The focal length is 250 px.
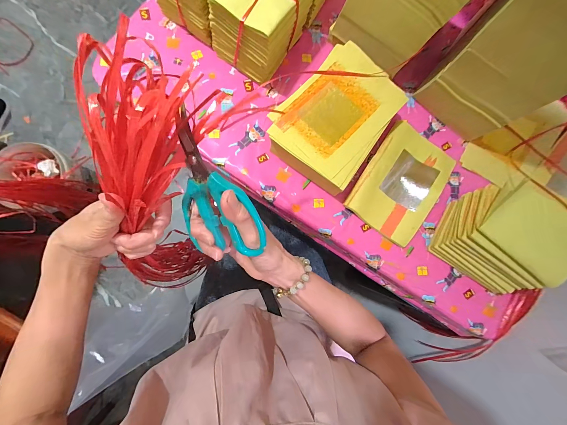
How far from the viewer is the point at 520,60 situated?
14.03 inches

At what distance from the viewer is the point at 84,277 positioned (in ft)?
0.971

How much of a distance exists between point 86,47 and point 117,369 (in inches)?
26.90

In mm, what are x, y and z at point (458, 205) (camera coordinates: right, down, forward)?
(342, -13, 496)

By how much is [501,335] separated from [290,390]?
500mm

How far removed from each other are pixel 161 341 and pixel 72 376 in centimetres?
45.5

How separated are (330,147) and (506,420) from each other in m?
0.613

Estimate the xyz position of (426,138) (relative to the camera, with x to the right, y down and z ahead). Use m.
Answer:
(0.310, -0.161, 0.552)

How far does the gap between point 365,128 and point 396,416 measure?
16.55 inches

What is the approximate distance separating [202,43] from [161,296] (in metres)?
0.696

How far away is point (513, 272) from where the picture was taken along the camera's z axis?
1.428 feet

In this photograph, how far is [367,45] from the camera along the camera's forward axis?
0.491m

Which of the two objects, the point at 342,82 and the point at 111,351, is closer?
the point at 342,82

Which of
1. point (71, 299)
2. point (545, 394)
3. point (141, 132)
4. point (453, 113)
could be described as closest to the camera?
point (141, 132)

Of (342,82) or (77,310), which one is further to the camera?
(342,82)

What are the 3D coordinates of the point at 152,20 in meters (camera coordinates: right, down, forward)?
(-0.263, -0.386, 0.512)

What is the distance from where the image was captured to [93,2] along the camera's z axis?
1.273m

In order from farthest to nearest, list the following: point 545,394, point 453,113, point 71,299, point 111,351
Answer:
point 111,351 > point 453,113 > point 545,394 > point 71,299

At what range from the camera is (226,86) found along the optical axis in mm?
523

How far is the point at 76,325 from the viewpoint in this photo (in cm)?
30.1

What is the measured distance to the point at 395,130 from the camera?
1.738ft

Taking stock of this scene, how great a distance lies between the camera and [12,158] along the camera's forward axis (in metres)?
0.925

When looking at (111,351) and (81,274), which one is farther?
(111,351)
